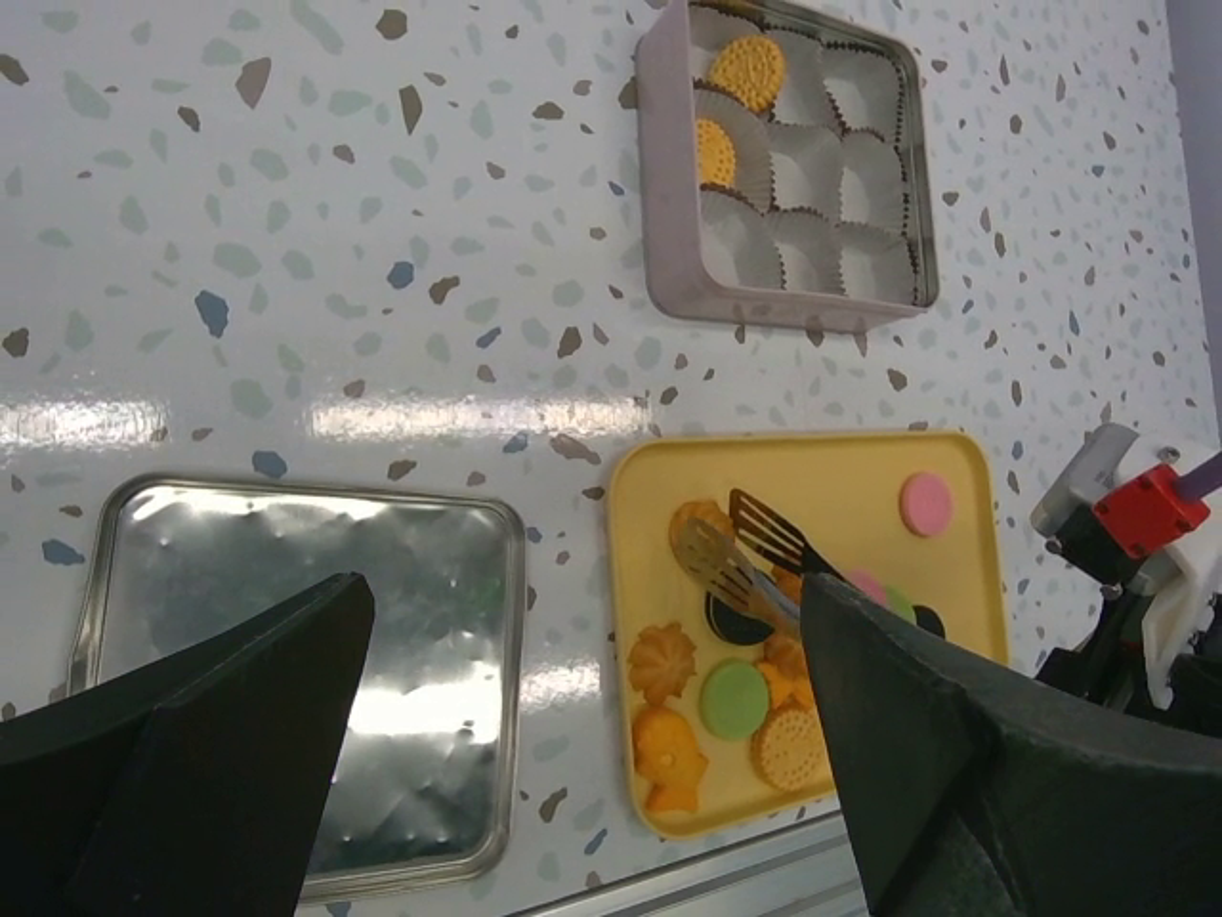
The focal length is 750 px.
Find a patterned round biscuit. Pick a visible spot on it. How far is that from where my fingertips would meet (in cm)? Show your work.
Where the fingertips would meet: pixel (582, 587), depth ≈ 14.8 cm
Patterned round biscuit: pixel (749, 67), depth ≈ 44.5 cm
Ahead = object depth - fingertip depth = 44.5 - 14.8 = 29.7 cm
Right of the fingertips ≈ 8.4 cm
Down from the fingertips ≈ -26.4 cm
Total distance = √(ahead² + right² + down²) = √(29.7² + 8.4² + (-26.4)²) = 40.6 cm
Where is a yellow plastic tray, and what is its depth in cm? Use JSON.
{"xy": [833, 486], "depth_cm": 48.5}
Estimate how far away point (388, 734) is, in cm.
35.3
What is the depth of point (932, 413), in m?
0.537
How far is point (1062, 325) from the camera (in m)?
0.616
